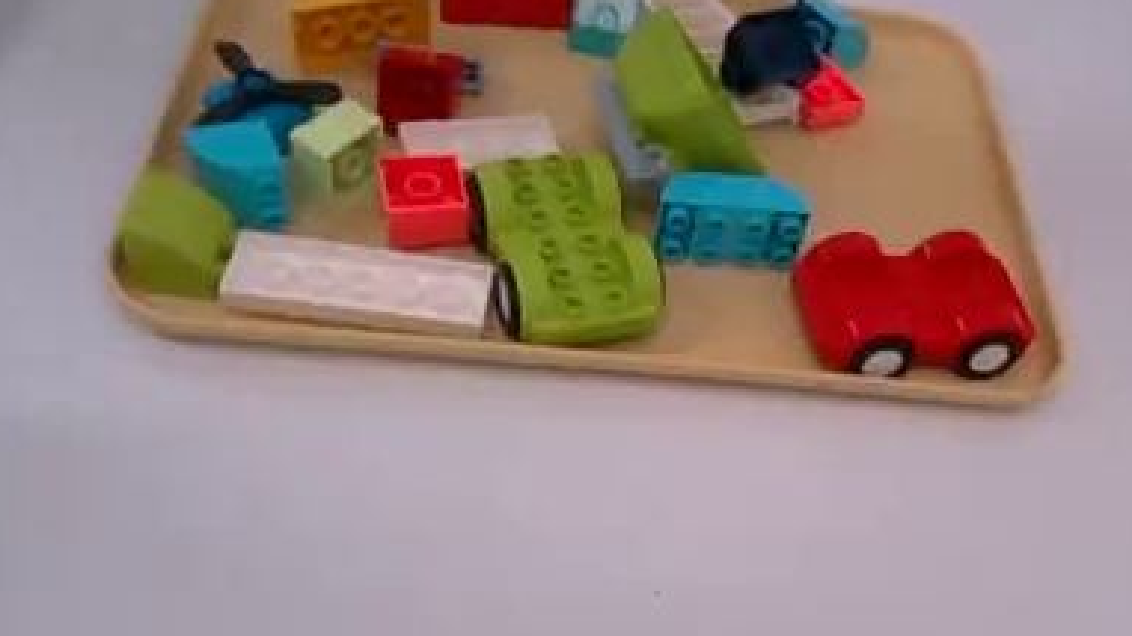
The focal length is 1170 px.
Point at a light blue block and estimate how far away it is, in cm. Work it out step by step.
Position in the image: (836, 31)
Opposite edges: (800, 5), (865, 57)
Apparent span = √((865 − 800)² + (57 − 5)²) = 83 px
True span ≈ 4.3 cm
Distance from the camera = focal length × true span / apparent span = 1170 × 4.3 / 83 = 60.6 cm
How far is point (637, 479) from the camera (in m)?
0.427
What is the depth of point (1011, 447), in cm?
47.0
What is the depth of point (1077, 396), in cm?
49.5
